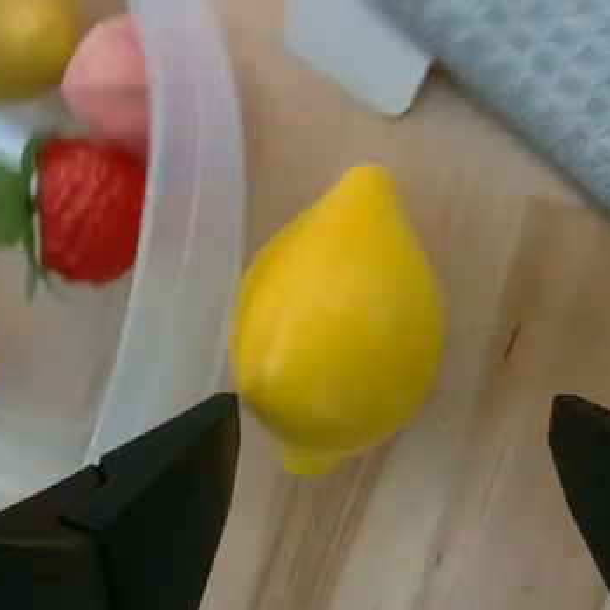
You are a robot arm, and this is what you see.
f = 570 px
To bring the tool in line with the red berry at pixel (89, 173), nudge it left.
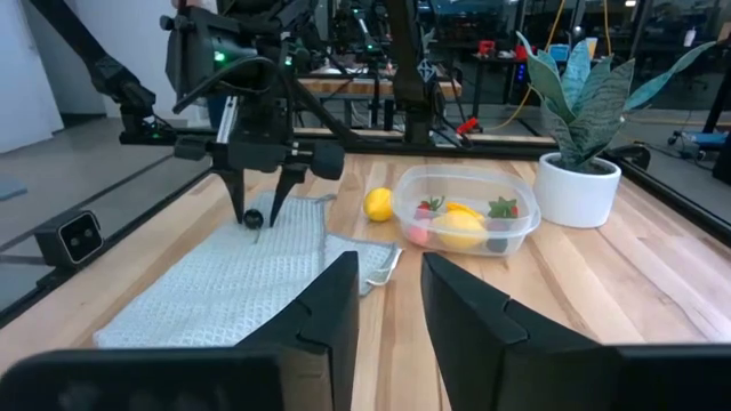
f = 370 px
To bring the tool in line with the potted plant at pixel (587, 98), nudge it right.
